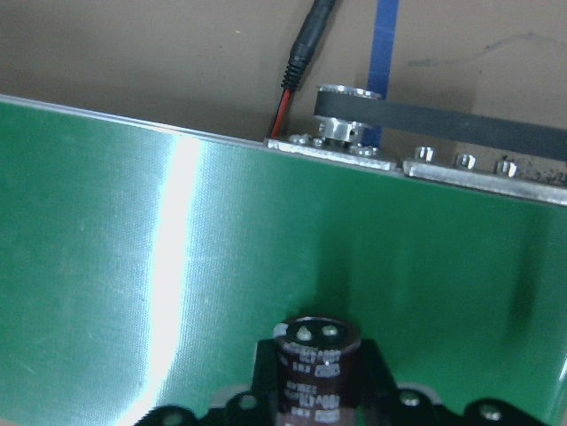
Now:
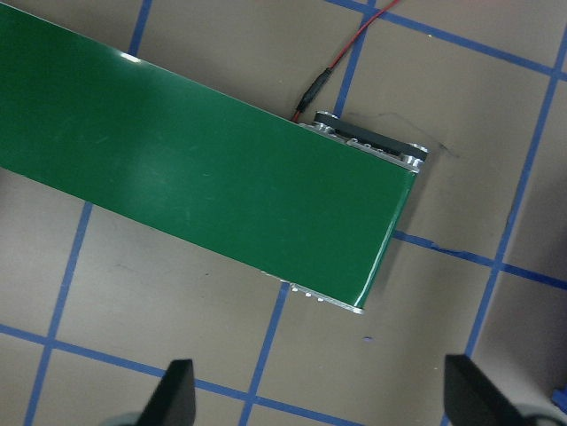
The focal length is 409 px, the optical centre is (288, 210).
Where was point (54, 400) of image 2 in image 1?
out of view
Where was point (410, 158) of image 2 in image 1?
out of view
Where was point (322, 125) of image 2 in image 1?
[336, 125]
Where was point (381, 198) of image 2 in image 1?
[532, 304]
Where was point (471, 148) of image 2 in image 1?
out of view
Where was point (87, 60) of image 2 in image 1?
out of view
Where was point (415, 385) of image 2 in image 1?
out of view
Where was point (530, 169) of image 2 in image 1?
out of view
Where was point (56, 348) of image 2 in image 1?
out of view
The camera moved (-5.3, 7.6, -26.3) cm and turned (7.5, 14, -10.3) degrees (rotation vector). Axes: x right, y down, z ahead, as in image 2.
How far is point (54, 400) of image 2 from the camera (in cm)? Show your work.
In image 1: out of view, so can't triangulate
Estimated depth ≈ 48.4 cm
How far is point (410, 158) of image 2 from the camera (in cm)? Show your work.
In image 1: out of view, so can't triangulate
Estimated depth ≈ 41.6 cm
